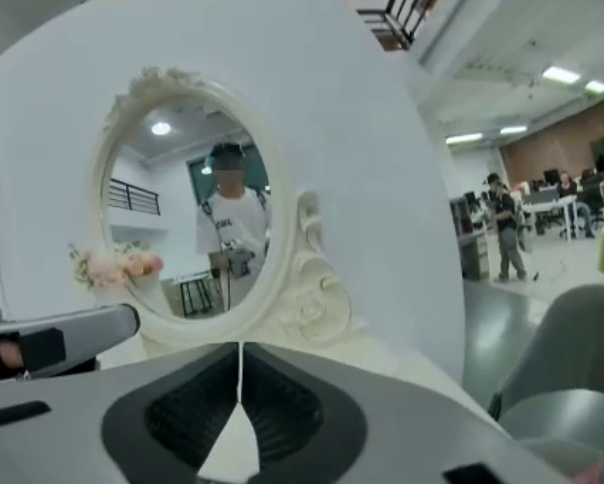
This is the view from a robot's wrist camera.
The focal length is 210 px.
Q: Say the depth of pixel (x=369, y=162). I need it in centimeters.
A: 48.1 cm
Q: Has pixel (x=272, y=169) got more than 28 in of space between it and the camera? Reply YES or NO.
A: NO
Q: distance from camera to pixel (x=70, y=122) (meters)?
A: 0.354 m
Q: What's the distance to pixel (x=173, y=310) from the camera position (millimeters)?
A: 485 mm
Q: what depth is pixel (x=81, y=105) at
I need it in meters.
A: 0.360 m
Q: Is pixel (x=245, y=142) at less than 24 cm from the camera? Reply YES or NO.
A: NO
